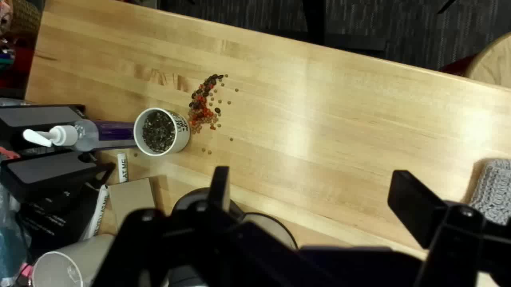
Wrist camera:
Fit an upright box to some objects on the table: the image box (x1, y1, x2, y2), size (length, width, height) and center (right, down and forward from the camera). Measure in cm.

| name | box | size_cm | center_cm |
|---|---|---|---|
| hand sanitizer bottle | [23, 120, 136, 152] | [4.3, 3.3, 20.8] | [-23.2, -1.3, 45.3] |
| white paper cup | [134, 108, 190, 156] | [8.0, 7.7, 5.5] | [-15.8, -2.1, 51.3] |

